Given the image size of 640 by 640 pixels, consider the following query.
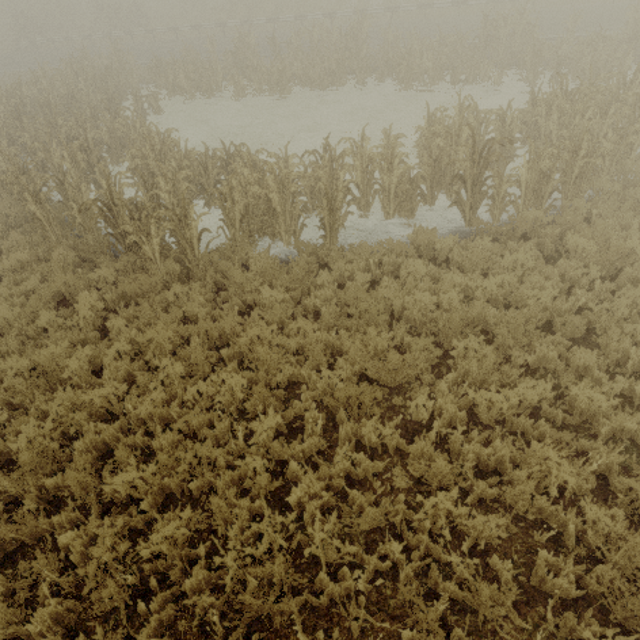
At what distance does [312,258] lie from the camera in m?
8.70

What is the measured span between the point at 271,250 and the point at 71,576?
7.28 metres

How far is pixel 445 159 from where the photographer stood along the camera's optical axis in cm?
1022

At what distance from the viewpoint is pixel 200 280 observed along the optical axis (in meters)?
8.75

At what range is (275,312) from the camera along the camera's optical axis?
294 inches

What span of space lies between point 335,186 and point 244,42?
16.7m

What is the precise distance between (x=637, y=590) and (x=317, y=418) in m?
3.78

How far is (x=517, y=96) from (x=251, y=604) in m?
20.3

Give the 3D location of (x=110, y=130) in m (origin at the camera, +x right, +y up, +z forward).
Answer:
(-6.99, 6.24, 14.41)

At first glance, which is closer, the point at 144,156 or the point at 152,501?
the point at 152,501

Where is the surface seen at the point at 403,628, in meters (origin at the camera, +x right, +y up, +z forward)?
(0.81, -3.02, 4.10)

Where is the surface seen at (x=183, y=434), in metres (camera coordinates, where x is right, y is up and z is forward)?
(-1.97, -1.66, 6.01)

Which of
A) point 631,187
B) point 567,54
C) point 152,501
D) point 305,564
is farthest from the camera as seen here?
point 567,54

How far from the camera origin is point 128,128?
1438 cm

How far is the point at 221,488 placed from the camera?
5.14 m

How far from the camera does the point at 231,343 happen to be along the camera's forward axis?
6.91 metres

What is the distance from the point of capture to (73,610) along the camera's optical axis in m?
4.23

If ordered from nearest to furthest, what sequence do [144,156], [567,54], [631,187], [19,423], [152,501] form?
[152,501], [19,423], [631,187], [144,156], [567,54]

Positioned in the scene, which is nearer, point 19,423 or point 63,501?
point 63,501

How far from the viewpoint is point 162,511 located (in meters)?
5.08

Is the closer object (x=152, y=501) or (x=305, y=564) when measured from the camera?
(x=305, y=564)

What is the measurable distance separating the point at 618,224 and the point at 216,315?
26.0 ft
